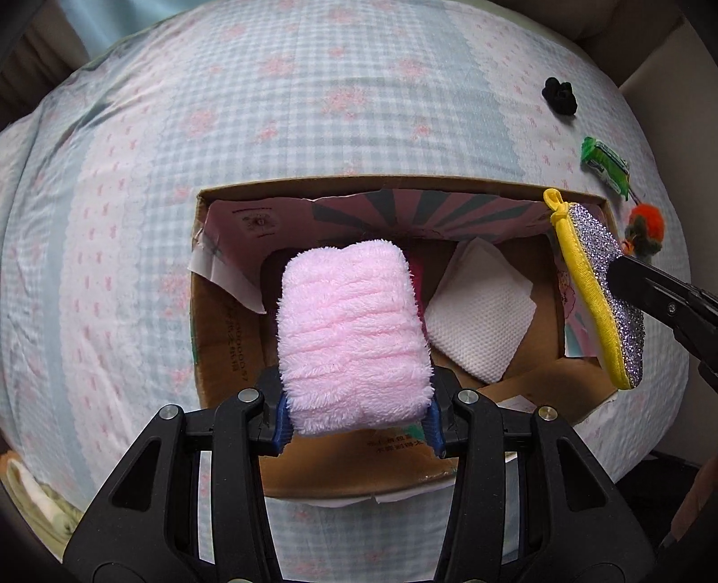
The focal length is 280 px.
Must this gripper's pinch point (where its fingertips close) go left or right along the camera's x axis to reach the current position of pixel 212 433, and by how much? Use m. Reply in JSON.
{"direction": "left", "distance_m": 0.043}

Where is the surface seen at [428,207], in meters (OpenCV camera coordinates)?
(0.046, -0.045, 0.176)

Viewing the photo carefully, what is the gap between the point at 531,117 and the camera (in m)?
0.283

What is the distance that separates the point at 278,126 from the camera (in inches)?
9.91

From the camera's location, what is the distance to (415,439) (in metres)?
0.158

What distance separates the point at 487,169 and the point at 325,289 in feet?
0.846

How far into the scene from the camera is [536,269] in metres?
0.245

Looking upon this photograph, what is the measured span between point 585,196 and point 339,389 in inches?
9.04

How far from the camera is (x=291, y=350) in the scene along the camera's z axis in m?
0.084

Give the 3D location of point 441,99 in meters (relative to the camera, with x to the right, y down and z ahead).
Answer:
(0.099, -0.211, 0.273)

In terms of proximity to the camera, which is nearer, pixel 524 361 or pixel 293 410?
pixel 293 410

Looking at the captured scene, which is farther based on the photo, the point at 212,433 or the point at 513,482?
the point at 513,482

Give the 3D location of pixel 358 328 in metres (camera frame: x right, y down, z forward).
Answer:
(0.000, 0.016, 0.083)

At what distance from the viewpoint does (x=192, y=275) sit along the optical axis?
4.97 inches

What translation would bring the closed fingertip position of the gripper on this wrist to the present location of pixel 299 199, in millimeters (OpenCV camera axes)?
(-33, -77, 19)

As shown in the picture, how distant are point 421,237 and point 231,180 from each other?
18.8 centimetres

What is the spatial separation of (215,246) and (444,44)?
419mm

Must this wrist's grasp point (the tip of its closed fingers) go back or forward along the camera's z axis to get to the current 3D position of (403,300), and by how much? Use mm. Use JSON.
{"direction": "back", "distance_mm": 43}

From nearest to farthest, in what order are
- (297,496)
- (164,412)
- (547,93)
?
(164,412) → (297,496) → (547,93)

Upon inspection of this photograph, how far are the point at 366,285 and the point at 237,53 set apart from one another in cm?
40.4

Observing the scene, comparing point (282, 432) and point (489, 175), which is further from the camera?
point (489, 175)

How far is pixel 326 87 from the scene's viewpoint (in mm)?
264

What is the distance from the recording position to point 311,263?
0.327 ft

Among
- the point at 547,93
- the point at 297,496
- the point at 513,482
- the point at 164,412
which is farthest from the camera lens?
the point at 547,93

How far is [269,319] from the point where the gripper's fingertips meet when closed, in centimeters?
11.1

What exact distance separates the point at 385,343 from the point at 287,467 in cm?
12.3

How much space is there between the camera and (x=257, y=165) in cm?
24.3
